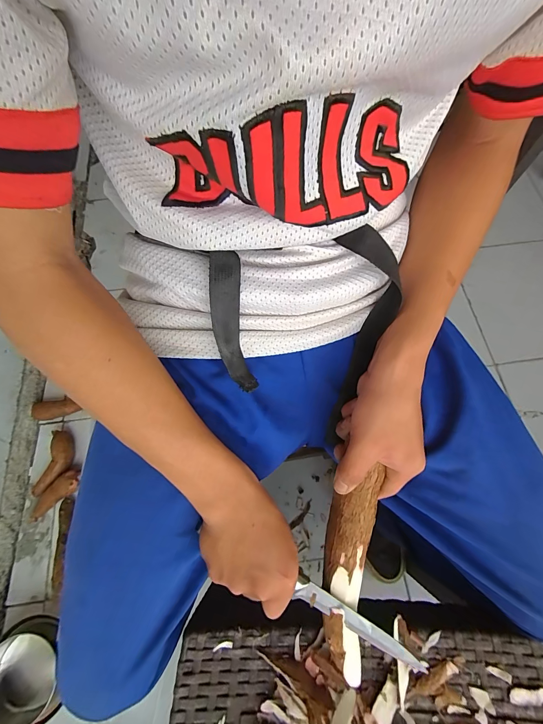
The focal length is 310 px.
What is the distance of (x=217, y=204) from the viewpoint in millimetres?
223

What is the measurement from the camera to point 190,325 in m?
0.279

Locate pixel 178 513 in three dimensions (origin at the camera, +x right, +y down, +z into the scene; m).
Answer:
(-0.085, 0.138, 0.285)

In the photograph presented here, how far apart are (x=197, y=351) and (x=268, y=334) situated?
0.065m

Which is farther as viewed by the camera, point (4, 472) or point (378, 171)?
point (4, 472)

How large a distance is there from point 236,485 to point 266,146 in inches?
9.42

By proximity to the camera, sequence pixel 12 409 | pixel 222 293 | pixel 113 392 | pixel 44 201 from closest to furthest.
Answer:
pixel 44 201 < pixel 113 392 < pixel 222 293 < pixel 12 409

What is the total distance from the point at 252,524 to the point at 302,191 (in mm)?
252

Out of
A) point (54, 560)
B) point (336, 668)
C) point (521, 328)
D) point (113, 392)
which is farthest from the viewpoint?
point (521, 328)

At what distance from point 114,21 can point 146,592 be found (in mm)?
372

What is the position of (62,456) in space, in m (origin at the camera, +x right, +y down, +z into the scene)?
(-0.505, 0.230, 0.757)

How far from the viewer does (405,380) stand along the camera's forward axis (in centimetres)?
24.7

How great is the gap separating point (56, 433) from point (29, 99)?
2.677 feet

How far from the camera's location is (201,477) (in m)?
0.248

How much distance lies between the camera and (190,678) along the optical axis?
0.977 feet

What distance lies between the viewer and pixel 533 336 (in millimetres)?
1108

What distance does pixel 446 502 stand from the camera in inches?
11.78

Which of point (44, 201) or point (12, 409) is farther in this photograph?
point (12, 409)

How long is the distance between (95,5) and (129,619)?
1.269 ft

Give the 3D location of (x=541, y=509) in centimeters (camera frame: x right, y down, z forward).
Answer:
(23.8, 13.0, 27.5)

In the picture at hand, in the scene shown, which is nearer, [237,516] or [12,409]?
[237,516]

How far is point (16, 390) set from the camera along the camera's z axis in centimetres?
80.6

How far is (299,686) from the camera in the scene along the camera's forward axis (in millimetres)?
286
